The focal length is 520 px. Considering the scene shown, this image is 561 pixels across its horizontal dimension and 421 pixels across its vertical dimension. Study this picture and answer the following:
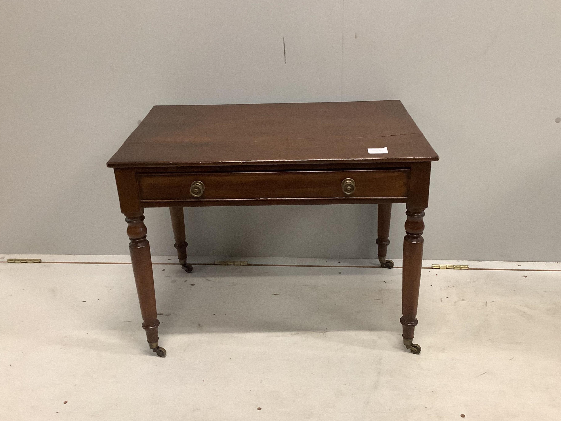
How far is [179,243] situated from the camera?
87.8 inches

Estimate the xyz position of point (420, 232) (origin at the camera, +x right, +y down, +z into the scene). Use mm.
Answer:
(432, 68, 1612)

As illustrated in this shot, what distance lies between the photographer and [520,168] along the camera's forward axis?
6.89 feet

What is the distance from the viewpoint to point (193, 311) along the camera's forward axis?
2.04 meters

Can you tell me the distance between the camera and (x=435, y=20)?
190 centimetres

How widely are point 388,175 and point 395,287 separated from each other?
28.9 inches

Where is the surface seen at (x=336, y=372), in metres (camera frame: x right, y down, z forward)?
(0.18, 0.53, 1.71)

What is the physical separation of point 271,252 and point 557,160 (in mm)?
1241

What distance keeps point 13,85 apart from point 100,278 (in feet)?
2.83

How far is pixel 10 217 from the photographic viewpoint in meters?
2.38

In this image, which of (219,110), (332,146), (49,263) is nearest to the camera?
(332,146)

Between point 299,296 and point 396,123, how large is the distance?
0.79 m

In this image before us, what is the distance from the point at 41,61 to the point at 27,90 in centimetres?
14

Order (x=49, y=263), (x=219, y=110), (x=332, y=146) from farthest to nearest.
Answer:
1. (x=49, y=263)
2. (x=219, y=110)
3. (x=332, y=146)

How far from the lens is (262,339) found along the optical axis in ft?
6.16

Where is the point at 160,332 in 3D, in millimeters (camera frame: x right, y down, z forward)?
(-443, 449, 1940)

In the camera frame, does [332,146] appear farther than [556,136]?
No

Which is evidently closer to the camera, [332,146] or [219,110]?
[332,146]

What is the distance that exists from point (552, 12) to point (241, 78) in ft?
3.79

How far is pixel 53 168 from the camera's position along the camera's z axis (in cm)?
226

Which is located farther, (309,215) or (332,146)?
(309,215)

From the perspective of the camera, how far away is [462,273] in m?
2.21

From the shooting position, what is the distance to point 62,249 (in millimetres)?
2429
